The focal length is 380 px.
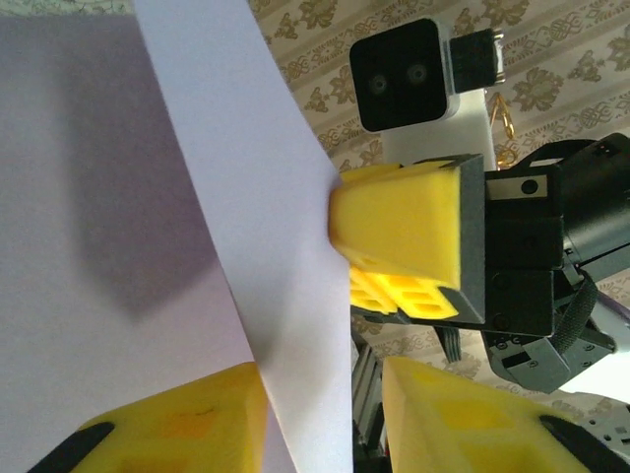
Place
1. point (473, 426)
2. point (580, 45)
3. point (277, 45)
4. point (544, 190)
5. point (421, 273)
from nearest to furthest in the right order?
point (473, 426)
point (421, 273)
point (544, 190)
point (580, 45)
point (277, 45)

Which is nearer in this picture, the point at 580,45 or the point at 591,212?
the point at 591,212

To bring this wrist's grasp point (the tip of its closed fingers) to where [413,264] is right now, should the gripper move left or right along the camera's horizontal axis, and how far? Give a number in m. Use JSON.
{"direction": "right", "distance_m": 0.023}

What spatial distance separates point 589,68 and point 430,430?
2.139 ft

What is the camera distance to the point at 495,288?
0.477 ft

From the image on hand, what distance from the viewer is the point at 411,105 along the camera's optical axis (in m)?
0.168

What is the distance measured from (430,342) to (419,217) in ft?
2.210

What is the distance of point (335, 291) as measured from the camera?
4.09 inches

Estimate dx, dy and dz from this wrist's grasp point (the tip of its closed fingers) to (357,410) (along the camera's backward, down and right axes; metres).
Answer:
(-0.527, 0.247, 0.062)

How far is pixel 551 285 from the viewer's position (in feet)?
0.449

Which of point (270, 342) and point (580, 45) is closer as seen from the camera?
point (270, 342)

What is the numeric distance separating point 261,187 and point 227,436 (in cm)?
4.7

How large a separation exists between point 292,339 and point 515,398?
4.7 cm

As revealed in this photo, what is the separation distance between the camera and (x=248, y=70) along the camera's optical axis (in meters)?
0.075

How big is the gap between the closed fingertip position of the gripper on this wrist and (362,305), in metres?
0.050

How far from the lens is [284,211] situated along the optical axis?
87 millimetres

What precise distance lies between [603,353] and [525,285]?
0.159 m

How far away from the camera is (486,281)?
14.7 centimetres

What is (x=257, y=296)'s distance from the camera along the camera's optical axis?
0.268 feet

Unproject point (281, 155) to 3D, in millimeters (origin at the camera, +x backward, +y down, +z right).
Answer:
(-85, -18, -8)

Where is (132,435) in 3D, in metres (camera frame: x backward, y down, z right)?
(-0.061, 0.032, -0.030)

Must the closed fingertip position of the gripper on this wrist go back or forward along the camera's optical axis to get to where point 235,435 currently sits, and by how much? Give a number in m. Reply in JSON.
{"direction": "back", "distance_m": 0.030}

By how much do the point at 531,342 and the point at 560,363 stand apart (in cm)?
2.4

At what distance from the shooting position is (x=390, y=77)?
0.168 metres

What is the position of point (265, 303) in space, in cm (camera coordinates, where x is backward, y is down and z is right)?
(-8.3, 1.4, -1.2)

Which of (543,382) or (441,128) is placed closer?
(441,128)

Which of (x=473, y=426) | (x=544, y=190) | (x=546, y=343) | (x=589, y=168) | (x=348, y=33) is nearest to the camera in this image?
(x=473, y=426)
